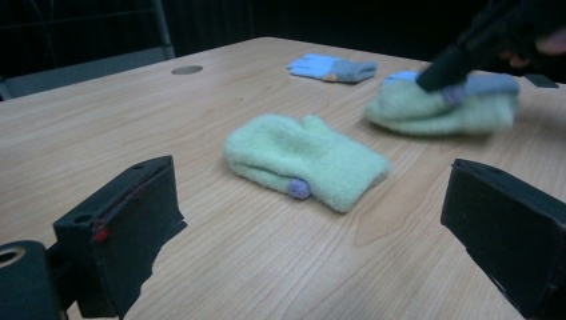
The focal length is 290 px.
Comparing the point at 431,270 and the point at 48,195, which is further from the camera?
the point at 48,195

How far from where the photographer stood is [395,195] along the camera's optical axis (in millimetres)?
195

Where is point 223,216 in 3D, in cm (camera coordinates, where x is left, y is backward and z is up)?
(3.8, -18.5, -3.6)

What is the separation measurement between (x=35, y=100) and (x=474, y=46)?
497 mm

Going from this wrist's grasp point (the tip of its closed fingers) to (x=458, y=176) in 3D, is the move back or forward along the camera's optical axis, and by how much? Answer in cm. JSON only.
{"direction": "back", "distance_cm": 2.9}

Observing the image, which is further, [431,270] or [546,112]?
[546,112]

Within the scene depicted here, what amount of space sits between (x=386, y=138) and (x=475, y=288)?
0.15 m

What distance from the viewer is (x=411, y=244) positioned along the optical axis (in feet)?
0.53

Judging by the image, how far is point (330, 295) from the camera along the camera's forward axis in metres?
0.14

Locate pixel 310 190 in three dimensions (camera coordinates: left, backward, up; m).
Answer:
(-0.018, -0.191, -0.019)

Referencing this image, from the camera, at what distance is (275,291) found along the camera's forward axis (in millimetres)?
141

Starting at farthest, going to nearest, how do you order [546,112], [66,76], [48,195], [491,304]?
[66,76] > [546,112] > [48,195] > [491,304]

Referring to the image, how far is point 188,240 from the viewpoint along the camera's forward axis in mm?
170

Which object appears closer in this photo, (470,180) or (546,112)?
(470,180)

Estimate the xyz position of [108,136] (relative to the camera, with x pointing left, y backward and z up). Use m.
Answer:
(0.172, -0.285, 0.023)

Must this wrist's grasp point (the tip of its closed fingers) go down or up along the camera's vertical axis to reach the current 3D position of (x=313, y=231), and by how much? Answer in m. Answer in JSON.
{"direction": "down", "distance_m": 0.035}

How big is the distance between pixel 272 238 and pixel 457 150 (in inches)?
6.81

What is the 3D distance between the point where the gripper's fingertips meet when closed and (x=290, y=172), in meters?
0.08

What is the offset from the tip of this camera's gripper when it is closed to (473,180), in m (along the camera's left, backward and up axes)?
(-0.043, 0.034, 0.002)

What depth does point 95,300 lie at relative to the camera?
0.209 ft

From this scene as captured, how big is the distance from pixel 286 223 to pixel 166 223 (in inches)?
3.96

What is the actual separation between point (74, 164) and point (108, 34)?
5.225 ft

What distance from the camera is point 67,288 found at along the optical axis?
6.0 cm

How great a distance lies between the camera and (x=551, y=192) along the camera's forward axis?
190 millimetres

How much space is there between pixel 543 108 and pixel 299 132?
26.3cm

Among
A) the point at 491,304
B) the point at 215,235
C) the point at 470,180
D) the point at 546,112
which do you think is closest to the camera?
the point at 470,180

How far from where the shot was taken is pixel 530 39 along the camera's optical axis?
18.4 centimetres
